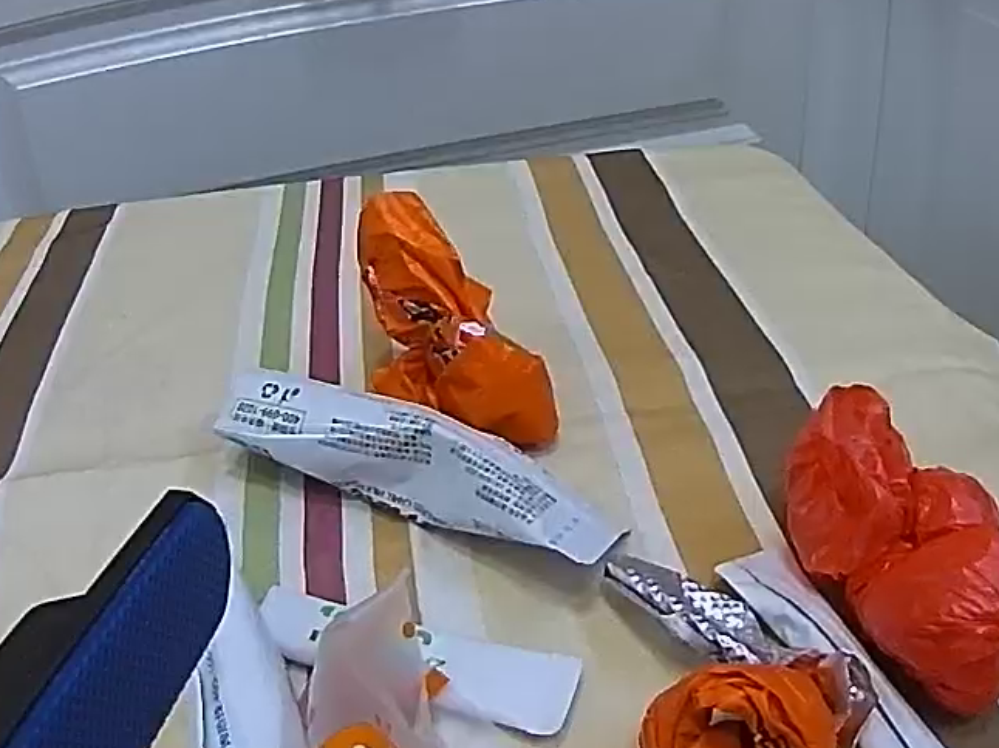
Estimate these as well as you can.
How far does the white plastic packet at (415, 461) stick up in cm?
3.2 centimeters
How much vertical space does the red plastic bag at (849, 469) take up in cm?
4.4 centimeters
